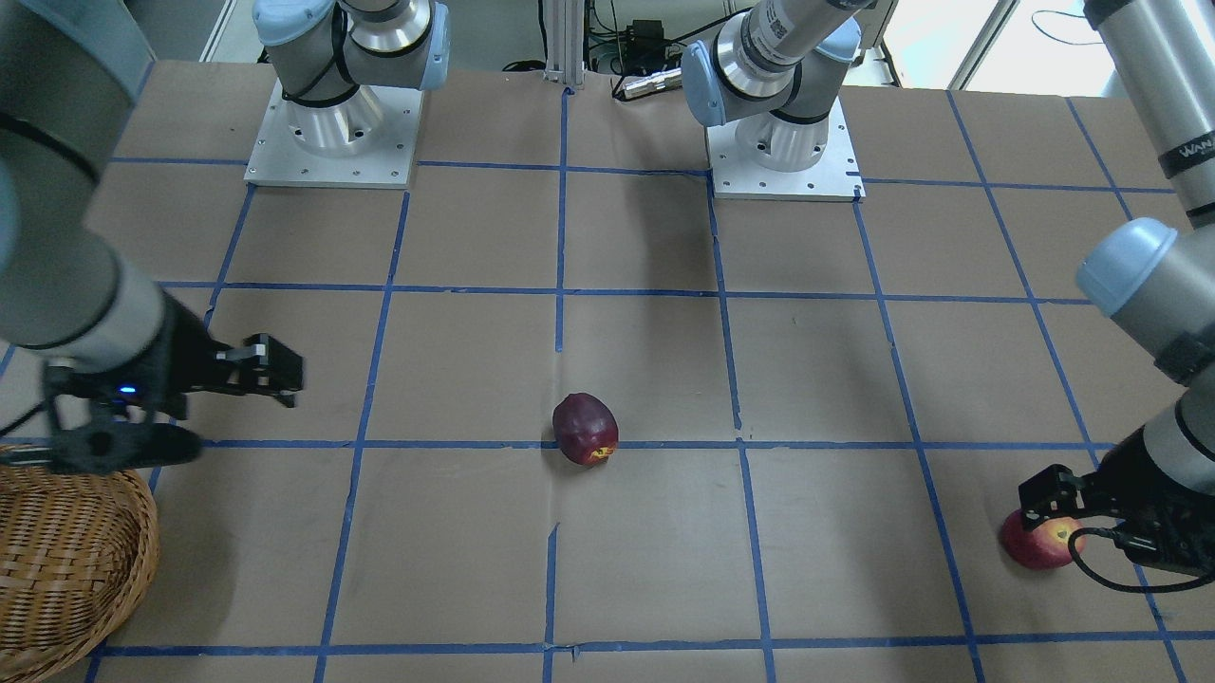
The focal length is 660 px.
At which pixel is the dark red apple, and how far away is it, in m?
(586, 430), 0.793 m
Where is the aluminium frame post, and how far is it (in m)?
(565, 18), 1.088 m
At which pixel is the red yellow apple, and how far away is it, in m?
(1044, 547), 0.758 m
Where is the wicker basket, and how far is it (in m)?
(79, 553), 0.740 m
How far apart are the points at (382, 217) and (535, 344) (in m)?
0.337
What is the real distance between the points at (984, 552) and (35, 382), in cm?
122.6
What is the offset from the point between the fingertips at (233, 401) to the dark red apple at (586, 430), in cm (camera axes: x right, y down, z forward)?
30.1, 5.2, 21.3
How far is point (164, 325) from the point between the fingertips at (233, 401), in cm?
17.6
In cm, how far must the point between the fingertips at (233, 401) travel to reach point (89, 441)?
18.0
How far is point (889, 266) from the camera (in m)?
1.026
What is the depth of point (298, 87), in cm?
96.7
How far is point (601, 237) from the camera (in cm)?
102.9
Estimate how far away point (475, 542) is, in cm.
78.7
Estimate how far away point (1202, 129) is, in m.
0.538
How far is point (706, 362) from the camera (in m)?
0.923
